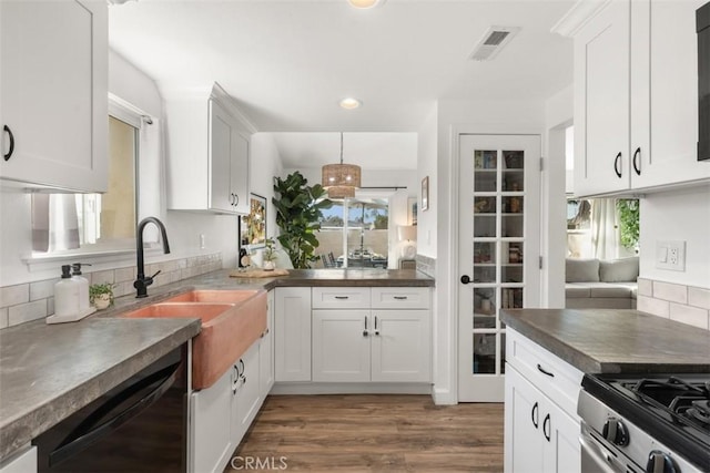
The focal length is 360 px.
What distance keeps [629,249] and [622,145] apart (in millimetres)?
6149

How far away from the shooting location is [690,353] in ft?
3.47

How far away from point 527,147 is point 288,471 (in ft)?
8.96

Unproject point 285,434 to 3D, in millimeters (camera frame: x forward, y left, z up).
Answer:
(2352, 448, -1284)

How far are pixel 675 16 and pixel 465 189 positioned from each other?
1700 mm

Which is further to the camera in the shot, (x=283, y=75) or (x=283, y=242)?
(x=283, y=242)

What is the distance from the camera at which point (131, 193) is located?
7.50ft

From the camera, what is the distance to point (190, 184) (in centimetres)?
254

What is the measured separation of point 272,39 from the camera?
6.20 feet

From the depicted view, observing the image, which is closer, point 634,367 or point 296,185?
point 634,367

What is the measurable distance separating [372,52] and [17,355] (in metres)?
1.99

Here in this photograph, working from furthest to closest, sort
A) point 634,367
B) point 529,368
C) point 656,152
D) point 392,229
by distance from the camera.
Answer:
1. point 392,229
2. point 529,368
3. point 656,152
4. point 634,367

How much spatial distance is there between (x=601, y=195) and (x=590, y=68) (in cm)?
54

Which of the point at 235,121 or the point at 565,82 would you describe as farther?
the point at 235,121

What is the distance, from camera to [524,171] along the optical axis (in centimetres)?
283

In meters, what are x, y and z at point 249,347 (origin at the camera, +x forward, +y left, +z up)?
(2.00, 0.58, -0.61)

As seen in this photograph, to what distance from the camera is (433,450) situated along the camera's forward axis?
2.19 metres

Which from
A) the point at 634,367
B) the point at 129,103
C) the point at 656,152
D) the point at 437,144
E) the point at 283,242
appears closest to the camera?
the point at 634,367

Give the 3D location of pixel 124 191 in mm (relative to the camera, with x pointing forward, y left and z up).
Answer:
(2221, 1406, 278)

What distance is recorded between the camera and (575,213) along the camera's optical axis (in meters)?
6.48

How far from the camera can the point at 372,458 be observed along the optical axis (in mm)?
2100

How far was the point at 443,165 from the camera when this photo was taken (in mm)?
2805

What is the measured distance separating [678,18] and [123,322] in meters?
2.16
